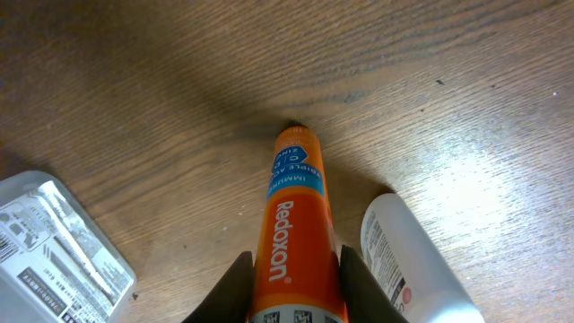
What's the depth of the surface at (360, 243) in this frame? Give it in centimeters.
20.9 cm
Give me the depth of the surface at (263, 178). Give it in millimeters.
193 mm
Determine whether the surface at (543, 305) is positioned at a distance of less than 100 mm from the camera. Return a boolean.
false
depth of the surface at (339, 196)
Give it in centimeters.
19.7 cm
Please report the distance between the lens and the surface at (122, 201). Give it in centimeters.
20.4 cm
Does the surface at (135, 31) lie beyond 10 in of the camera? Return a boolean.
false
